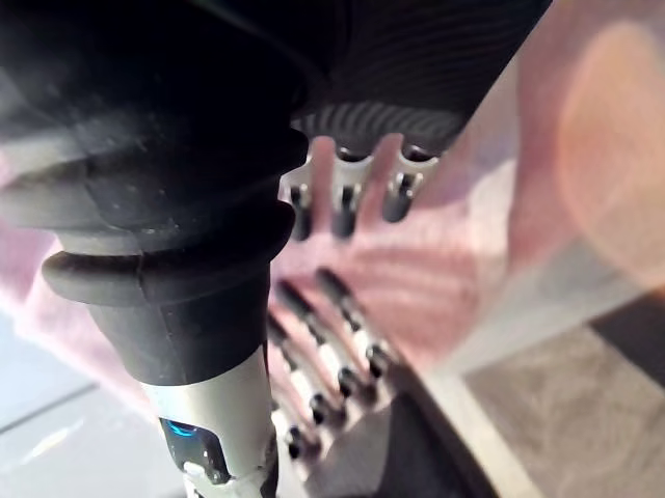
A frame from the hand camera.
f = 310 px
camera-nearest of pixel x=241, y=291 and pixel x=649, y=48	Pixel x=241, y=291.
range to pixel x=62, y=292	6.3 cm.
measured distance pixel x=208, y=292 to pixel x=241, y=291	0.9 cm.
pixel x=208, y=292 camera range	6.3 cm.
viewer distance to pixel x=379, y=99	7.6 cm.
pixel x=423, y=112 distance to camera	8.2 cm.
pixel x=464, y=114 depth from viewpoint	8.5 cm.
